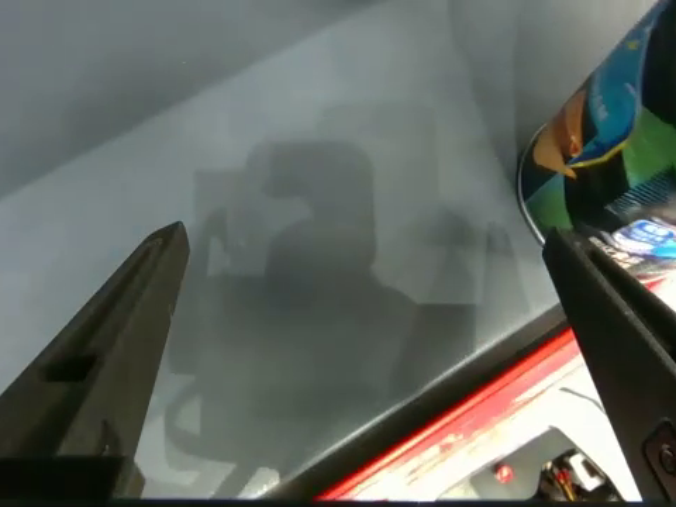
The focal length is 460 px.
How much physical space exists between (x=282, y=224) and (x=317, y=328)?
0.135ft

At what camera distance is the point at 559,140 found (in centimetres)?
14.4

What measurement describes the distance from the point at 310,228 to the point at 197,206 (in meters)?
0.044

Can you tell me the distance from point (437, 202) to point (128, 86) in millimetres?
134

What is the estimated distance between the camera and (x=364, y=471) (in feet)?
0.500

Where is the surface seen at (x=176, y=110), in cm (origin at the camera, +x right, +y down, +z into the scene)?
(-6.5, -5.8, 18.7)

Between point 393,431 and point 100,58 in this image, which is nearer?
point 393,431

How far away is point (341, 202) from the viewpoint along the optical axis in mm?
174

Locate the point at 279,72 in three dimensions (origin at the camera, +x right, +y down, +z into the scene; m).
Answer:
(-0.024, -0.074, 0.191)

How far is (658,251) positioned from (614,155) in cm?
3.3

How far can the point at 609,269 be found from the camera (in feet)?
0.351

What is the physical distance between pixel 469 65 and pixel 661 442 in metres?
0.154

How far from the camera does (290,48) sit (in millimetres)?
194

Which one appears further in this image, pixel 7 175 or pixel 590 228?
pixel 7 175

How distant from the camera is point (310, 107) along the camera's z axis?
0.186m

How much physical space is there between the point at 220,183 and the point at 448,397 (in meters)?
0.114

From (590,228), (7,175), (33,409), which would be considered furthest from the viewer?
(7,175)

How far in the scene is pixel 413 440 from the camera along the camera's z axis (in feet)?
0.503

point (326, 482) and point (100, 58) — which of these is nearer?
point (326, 482)

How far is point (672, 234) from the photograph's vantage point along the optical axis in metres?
0.121

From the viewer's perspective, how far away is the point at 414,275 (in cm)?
16.6

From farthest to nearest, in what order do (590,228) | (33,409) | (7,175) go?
(7,175) → (590,228) → (33,409)

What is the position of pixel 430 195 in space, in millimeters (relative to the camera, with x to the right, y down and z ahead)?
(35, -22, 174)
